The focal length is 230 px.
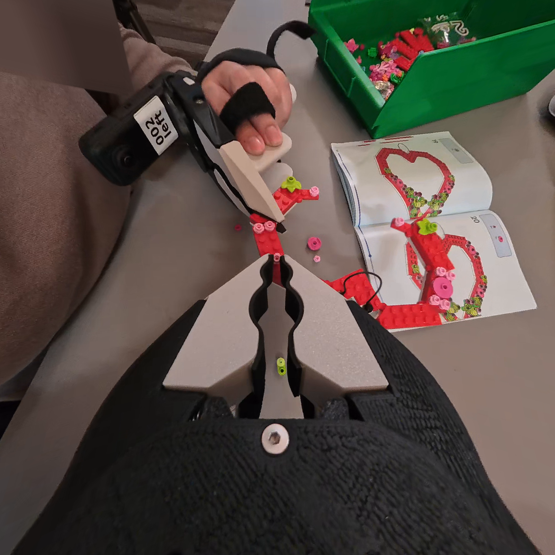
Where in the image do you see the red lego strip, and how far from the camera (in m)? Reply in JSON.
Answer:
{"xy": [267, 240], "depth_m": 0.163}

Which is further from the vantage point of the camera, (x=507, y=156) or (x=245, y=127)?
(x=507, y=156)

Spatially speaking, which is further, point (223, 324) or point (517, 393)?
point (517, 393)

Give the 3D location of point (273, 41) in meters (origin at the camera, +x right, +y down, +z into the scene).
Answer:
(-0.004, -0.220, 0.216)

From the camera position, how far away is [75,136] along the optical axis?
0.671 ft

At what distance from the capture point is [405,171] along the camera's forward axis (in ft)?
0.924

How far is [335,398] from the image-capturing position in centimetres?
6.4

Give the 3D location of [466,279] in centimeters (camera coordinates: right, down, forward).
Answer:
(20.8, 0.2, 25.7)

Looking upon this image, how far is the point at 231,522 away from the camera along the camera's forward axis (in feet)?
0.130

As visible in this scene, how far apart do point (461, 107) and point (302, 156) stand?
0.231 m

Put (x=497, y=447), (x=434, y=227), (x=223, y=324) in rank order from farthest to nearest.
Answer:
(x=497, y=447) > (x=434, y=227) > (x=223, y=324)

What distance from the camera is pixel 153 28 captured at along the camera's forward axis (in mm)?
1606

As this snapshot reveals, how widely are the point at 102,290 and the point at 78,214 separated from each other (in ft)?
0.272

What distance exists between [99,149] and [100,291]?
0.463 feet

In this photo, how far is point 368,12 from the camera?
343mm

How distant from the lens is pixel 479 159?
31.1 centimetres

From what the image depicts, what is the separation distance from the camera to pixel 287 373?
0.227 m

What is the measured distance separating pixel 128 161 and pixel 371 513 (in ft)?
0.877
